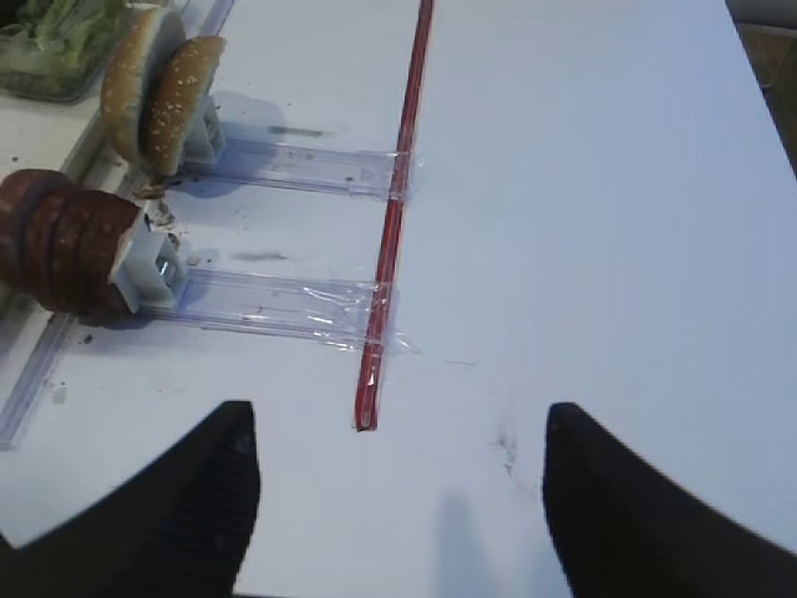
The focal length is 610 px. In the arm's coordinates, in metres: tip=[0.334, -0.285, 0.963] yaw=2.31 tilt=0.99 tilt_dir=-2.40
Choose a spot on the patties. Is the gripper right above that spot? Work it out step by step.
Patties: pixel (62, 243)
Going straight down, the gripper lands at: (395, 589)
Error right in the image: about -0.155 m
Error up in the image: about 0.133 m
Image right, in the arm's axes = (cos(yaw), sin(yaw)) = (cos(2.31), sin(2.31)) = (-0.674, 0.739)
Image up, in the arm's axes = (-sin(yaw), cos(yaw)) = (-0.739, -0.674)
Move = error right * image right + error up * image up = -0.155 * (-0.674, 0.739) + 0.133 * (-0.739, -0.674) = (0.006, -0.204) m
New position = tip + move = (0.334, -0.285) + (0.006, -0.204) = (0.340, -0.489) m
Distance to move = sqrt(0.006^2 + (-0.204)^2) = 0.204 m
Lined up (within 0.02 m)? 0.204 >= 0.02, so no
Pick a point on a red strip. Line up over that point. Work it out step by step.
Red strip: pixel (392, 212)
Going straight down, the gripper lands at: (395, 589)
Error right in the image: about -0.005 m
Error up in the image: about 0.211 m
Image right, in the arm's axes = (cos(yaw), sin(yaw)) = (cos(2.31), sin(2.31)) = (-0.674, 0.739)
Image up, in the arm's axes = (-sin(yaw), cos(yaw)) = (-0.739, -0.674)
Move = error right * image right + error up * image up = -0.005 * (-0.674, 0.739) + 0.211 * (-0.739, -0.674) = (-0.153, -0.146) m
New position = tip + move = (0.334, -0.285) + (-0.153, -0.146) = (0.181, -0.431) m
Distance to move = sqrt((-0.153)^2 + (-0.146)^2) = 0.211 m
Lined up before the move (within 0.02 m)? 0.211 >= 0.02, so no
